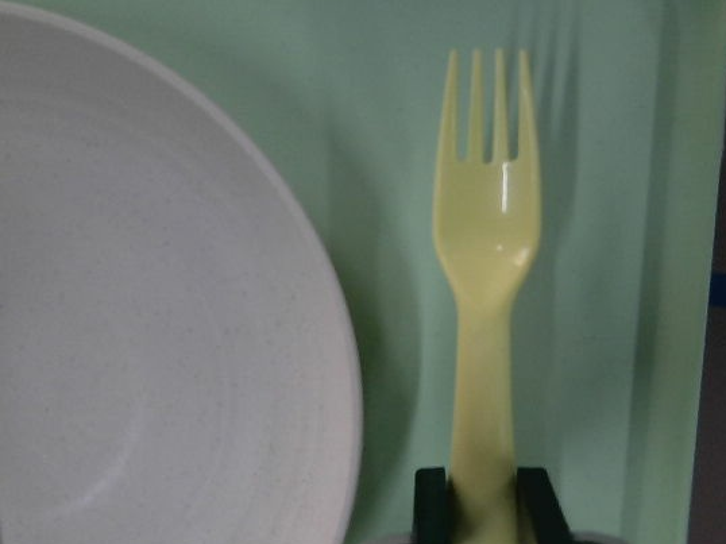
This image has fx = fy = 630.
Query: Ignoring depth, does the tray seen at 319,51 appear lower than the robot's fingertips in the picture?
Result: no
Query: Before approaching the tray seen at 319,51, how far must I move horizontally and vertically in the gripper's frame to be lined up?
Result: 4.4 cm to the left and 11.9 cm up
